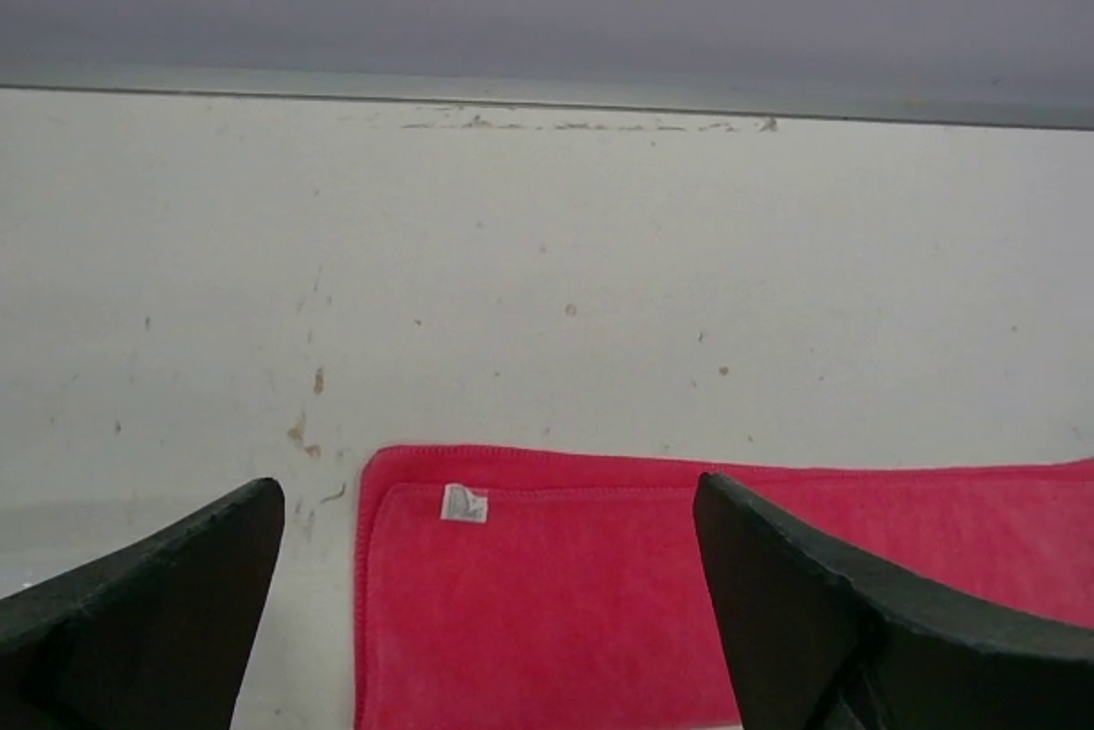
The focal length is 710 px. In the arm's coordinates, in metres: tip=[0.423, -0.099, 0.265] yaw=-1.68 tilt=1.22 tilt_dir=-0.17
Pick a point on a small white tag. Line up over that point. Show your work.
Small white tag: pixel (464, 505)
Where the gripper would land: (425, 580)
Gap right in the picture ~ 0.018 m
Gap up in the picture ~ 0.040 m
Picture right, in the arm's axes = (cos(yaw), sin(yaw)) = (cos(-1.68), sin(-1.68)) = (-0.109, -0.994)
Picture up, in the arm's axes = (-sin(yaw), cos(yaw)) = (0.994, -0.109)
Move = gap right * picture right + gap up * picture up = 0.018 * (-0.109, -0.994) + 0.040 * (0.994, -0.109) = (0.038, -0.022) m
Goal = tip + move = (0.423, -0.099) + (0.038, -0.022) = (0.461, -0.121) m
Length of the move = sqrt(0.038**2 + (-0.022)**2) = 0.044 m
Already lined up (within 0.02 m)? 0.044 >= 0.02, so no
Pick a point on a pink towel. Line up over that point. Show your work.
Pink towel: pixel (547, 615)
Where the gripper would land: (425, 580)
Gap right in the picture ~ 0.065 m
Gap up in the picture ~ -0.017 m
Picture right, in the arm's axes = (cos(yaw), sin(yaw)) = (cos(-1.68), sin(-1.68)) = (-0.109, -0.994)
Picture up, in the arm's axes = (-sin(yaw), cos(yaw)) = (0.994, -0.109)
Move = gap right * picture right + gap up * picture up = 0.065 * (-0.109, -0.994) + (-0.017) * (0.994, -0.109) = (-0.024, -0.063) m
Goal = tip + move = (0.423, -0.099) + (-0.024, -0.063) = (0.399, -0.162) m
Length of the move = sqrt((-0.024)**2 + (-0.063)**2) = 0.067 m
Already lined up (within 0.02 m)? 0.067 >= 0.02, so no
